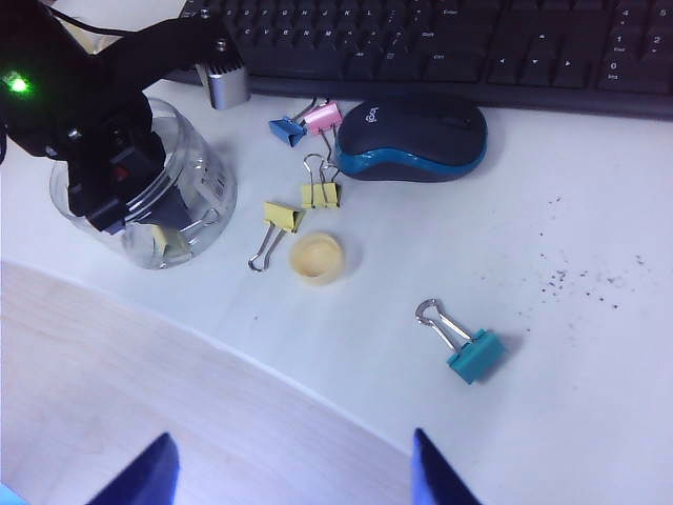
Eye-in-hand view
What distance separates the cream disc located at [317, 256] from the camera (cm)? Just the number. 30.0
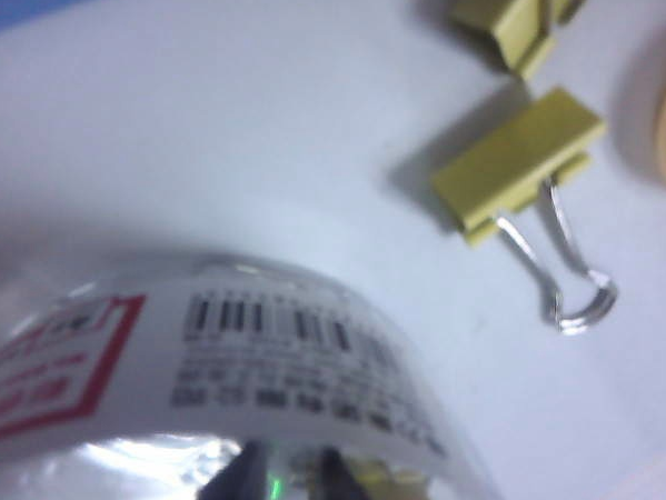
What distance separates the labelled box wall located at [256, 331] from the camera (cm)? Just the number. 7.0
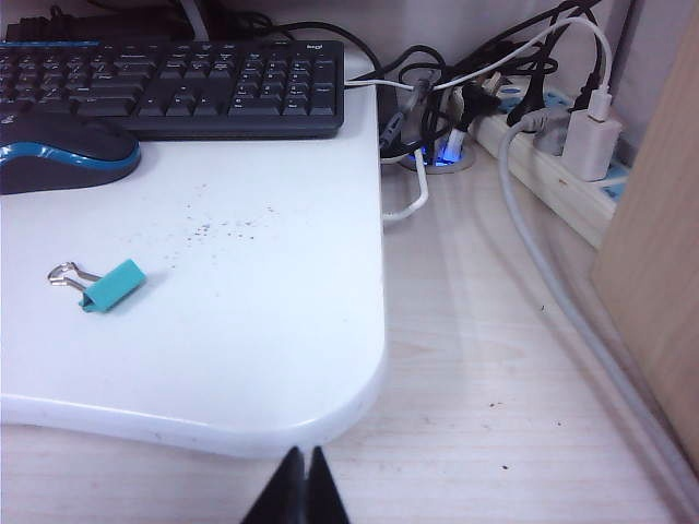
What distance separates the power strip located at [558, 165] from the camera (cm)? Just the number. 38.7
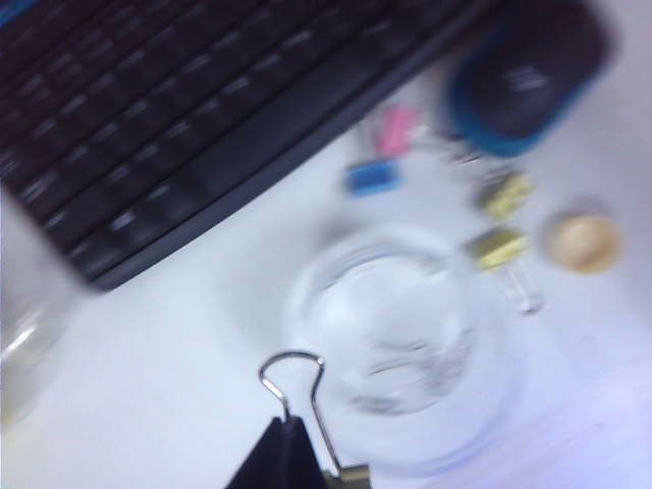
What distance separates the box located at [397, 336] from the camera (cm)? Just the number. 26.1
